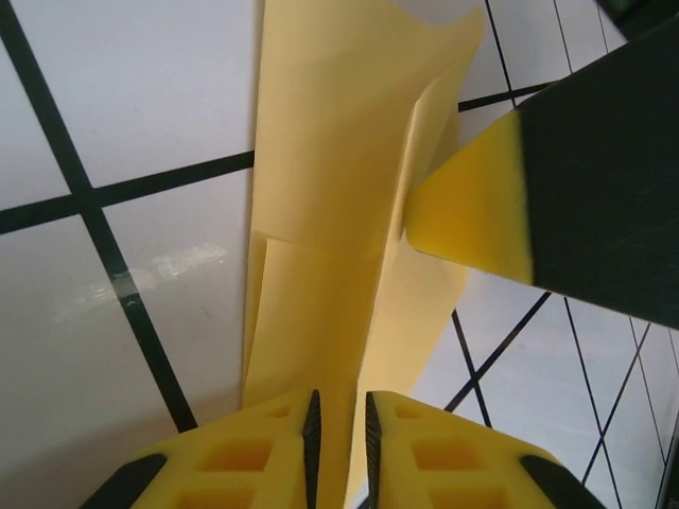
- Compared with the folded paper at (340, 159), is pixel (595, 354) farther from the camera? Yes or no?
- yes
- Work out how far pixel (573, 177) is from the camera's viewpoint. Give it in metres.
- approximately 0.079 metres
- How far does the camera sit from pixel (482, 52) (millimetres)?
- approximately 192 millimetres
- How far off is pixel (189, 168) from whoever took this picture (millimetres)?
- approximately 94 millimetres
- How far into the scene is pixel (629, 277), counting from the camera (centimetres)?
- approximately 7.5 centimetres
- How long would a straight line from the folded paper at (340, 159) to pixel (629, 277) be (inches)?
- approximately 3.1 inches
